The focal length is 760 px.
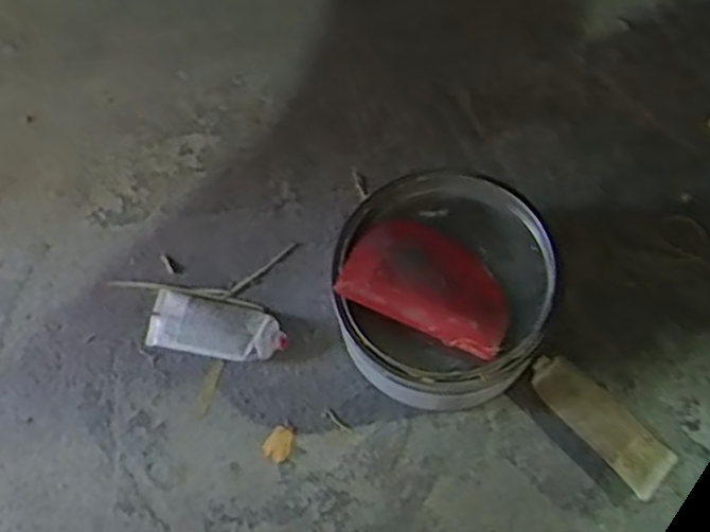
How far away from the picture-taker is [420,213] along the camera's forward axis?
533 mm

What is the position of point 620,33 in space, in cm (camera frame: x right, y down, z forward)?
(23.4, -20.5, 66.7)

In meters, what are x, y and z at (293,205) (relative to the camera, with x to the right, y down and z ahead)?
(-0.052, -0.051, 0.630)

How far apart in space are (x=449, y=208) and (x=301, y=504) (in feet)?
0.784

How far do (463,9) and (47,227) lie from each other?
0.410 m

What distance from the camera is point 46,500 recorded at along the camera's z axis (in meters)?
0.569

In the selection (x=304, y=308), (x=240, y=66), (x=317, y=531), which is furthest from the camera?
(x=240, y=66)

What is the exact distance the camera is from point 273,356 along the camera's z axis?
1.930 ft

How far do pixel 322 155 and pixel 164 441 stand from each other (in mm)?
264

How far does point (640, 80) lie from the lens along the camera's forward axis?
65.4 centimetres

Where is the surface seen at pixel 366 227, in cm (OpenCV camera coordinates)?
(0.8, -2.7, 52.2)

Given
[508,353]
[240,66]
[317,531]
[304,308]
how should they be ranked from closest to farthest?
1. [508,353]
2. [317,531]
3. [304,308]
4. [240,66]

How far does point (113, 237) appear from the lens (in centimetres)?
63.0

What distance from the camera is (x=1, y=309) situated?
616 mm

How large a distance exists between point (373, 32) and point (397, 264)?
270 mm

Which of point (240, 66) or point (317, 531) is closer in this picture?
point (317, 531)

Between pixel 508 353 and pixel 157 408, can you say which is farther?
pixel 157 408

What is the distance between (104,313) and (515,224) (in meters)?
0.333

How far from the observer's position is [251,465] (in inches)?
22.04

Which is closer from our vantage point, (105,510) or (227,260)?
(105,510)

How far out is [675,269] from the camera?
0.587 meters

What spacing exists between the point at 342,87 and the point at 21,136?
0.286 m

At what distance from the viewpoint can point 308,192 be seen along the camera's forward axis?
2.075 ft
